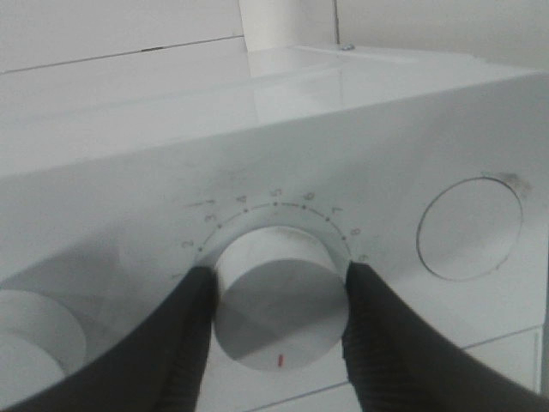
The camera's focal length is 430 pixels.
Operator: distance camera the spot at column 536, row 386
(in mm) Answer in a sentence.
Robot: The spot at column 536, row 386 appears at a camera distance of 162 millimetres.
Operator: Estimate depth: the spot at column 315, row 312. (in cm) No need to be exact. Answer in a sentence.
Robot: Relative to the camera, the spot at column 315, row 312 sits at a depth of 11 centimetres.
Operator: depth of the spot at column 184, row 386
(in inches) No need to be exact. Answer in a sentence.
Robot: The range from the camera to the spot at column 184, row 386 is 4 inches.
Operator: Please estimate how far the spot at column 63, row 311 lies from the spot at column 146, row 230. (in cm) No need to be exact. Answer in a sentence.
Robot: Going straight from the spot at column 63, row 311 to the spot at column 146, row 230 covers 3 centimetres.
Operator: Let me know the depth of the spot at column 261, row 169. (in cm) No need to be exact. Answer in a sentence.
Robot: Measured from the camera, the spot at column 261, row 169 is 11 centimetres away.
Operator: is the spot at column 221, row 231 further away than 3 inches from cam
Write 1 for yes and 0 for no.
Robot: 1
